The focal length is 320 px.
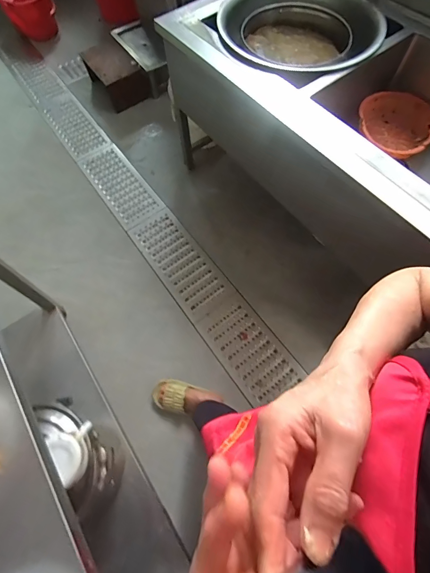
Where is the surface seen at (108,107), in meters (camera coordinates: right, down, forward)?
(-0.653, -1.100, 1.812)

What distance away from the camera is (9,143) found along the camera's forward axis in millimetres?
1765

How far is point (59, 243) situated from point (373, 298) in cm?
151.0

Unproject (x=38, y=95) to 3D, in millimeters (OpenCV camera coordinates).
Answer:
(-1136, -1224, 1884)

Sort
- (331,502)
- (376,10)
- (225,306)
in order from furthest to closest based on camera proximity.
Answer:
(225,306)
(376,10)
(331,502)

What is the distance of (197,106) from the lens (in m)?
1.160

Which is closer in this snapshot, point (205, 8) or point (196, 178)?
point (205, 8)

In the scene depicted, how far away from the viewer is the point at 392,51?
879mm

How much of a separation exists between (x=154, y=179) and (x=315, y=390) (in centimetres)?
167.9

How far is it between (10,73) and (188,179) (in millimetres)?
1521

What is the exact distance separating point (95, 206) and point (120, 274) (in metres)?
0.410

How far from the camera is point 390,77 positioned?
954 millimetres

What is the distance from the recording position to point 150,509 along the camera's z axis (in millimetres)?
1094

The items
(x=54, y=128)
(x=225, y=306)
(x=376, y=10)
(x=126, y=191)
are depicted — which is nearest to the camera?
(x=376, y=10)

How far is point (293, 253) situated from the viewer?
141.6cm

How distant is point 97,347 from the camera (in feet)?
4.286

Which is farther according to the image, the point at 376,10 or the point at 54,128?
the point at 54,128

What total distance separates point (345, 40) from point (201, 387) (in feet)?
4.529

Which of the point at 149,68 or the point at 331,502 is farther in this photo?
the point at 149,68

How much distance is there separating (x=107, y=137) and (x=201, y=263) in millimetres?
969

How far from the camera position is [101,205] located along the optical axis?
1655 mm

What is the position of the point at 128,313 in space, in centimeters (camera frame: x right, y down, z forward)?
(-37.4, 10.0, 144.6)

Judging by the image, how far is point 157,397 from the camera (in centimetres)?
126.9
